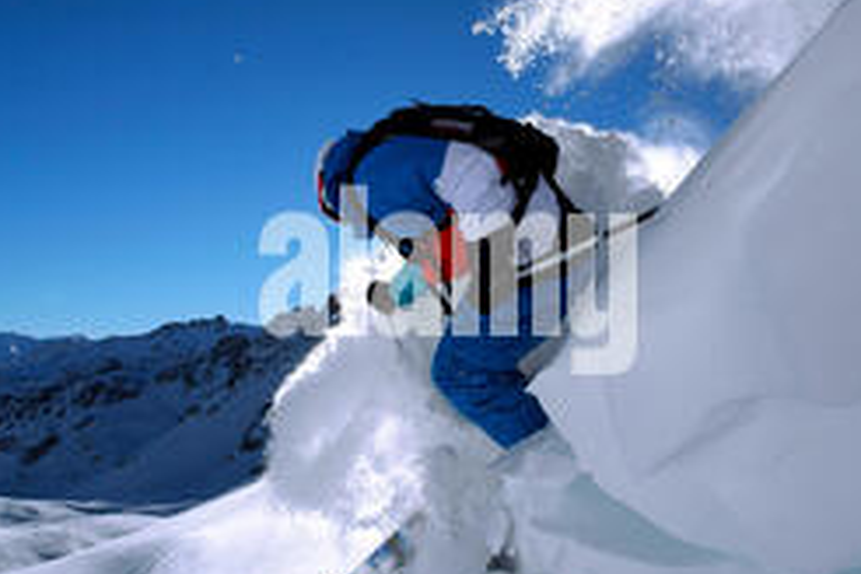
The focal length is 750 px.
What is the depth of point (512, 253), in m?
2.404
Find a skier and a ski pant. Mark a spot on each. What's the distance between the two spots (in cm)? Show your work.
Skier: at (463, 243), depth: about 244.6 cm
Ski pant: at (491, 369), depth: about 236.5 cm
Gap across the image: about 41.3 cm
Depth gap = 244.6 - 236.5 = 8.1 cm
Total distance = sqrt(gap across the image^2 + depth gap^2) = sqrt(41.3^2 + 8.1^2) = 42.1 cm
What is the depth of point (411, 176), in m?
2.458
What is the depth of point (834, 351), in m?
1.284
